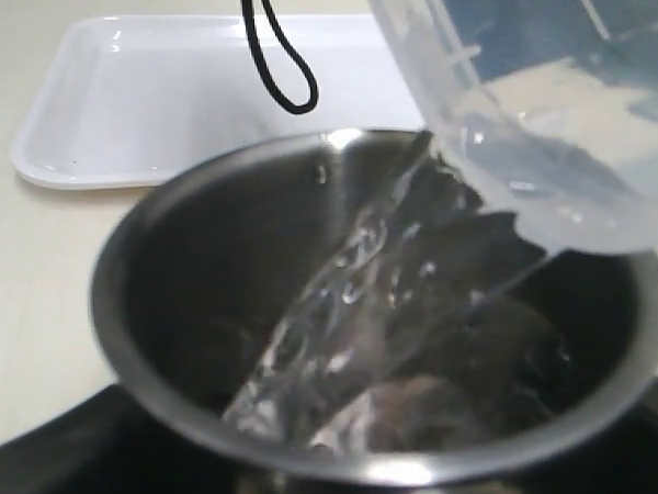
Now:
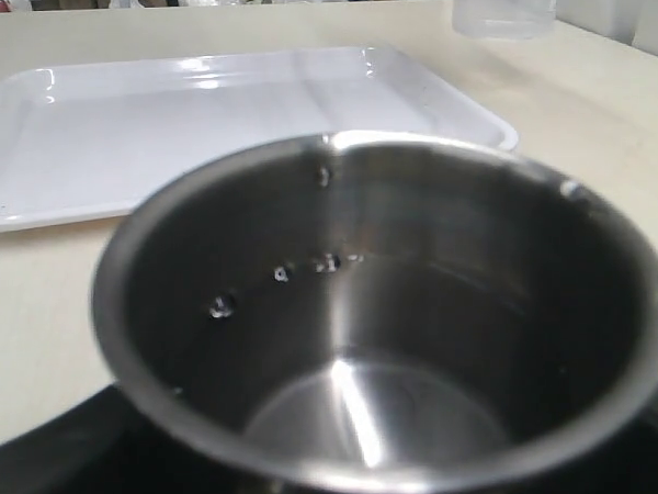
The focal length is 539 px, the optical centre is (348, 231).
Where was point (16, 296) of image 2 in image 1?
[87, 253]
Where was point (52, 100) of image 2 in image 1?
[116, 49]
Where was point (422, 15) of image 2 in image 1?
out of view
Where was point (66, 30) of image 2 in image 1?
out of view
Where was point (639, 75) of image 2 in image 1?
out of view
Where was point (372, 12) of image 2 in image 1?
out of view
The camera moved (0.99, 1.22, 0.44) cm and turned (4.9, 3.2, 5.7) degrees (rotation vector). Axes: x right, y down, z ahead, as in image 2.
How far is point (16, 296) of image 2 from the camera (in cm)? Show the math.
Same point in image 1: (87, 253)
Lens distortion: small
With the camera's turn undone = (87, 253) rotated by (-4.9, -3.2, -5.7) degrees = (52, 329)
Parallax in x = 52 − 16 = 36 px
Pixels from centre = 52 − 348 = -296 px
Depth = (focal length × move right − pixels from centre × move ahead) / parallax = (539 × 0.99 − (-296) × 0.44) / 36 = (533.61 − (-130.24)) / 36 = 663.85 / 36 = 18.4 cm
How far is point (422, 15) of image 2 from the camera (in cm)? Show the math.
Same point in image 1: out of view, so can't triangulate
Depth ≈ 58.5 cm
